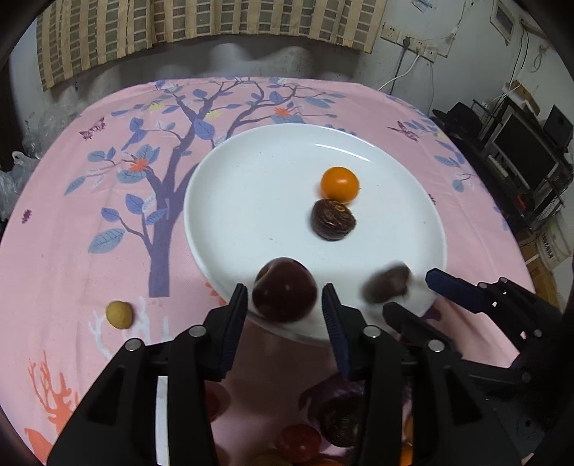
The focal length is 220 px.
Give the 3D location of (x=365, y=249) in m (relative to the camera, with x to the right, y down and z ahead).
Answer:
(0.077, 0.013, 0.200)

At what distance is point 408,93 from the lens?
801mm

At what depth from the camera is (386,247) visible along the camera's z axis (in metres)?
0.205

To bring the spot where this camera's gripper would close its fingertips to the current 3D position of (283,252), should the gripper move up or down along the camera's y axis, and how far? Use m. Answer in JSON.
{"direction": "up", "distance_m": 0.021}

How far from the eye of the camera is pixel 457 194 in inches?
11.08

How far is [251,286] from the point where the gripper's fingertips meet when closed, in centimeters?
4.0

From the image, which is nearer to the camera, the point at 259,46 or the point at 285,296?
the point at 285,296

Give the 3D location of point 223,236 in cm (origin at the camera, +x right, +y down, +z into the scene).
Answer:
(-5.1, 0.0, 18.2)

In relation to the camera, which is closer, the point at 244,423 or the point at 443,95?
the point at 244,423

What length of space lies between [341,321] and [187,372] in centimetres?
6.2

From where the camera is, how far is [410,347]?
2.74 inches

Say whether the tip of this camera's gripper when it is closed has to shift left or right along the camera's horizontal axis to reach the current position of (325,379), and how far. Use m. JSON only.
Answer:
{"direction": "right", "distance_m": 0.031}

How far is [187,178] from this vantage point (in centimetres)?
22.2

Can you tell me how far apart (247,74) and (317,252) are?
86.3 centimetres

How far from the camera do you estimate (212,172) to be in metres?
0.200

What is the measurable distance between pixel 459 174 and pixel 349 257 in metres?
0.327

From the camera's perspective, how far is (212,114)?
0.288 metres

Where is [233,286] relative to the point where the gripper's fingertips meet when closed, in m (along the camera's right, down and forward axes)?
(-0.034, -0.001, 0.012)

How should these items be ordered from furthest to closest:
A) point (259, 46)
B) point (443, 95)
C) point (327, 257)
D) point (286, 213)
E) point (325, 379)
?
point (443, 95) > point (259, 46) > point (286, 213) > point (327, 257) > point (325, 379)

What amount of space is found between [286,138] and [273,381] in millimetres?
254

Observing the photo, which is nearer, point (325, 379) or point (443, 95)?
point (325, 379)

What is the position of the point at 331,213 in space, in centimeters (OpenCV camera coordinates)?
(4.1, -1.9, 18.4)

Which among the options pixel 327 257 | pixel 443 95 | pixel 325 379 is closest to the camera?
pixel 325 379

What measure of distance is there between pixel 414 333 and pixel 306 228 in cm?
13.4

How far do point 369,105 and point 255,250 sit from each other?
1.433 feet

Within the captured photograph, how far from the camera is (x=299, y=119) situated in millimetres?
307

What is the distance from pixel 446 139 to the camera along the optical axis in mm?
384
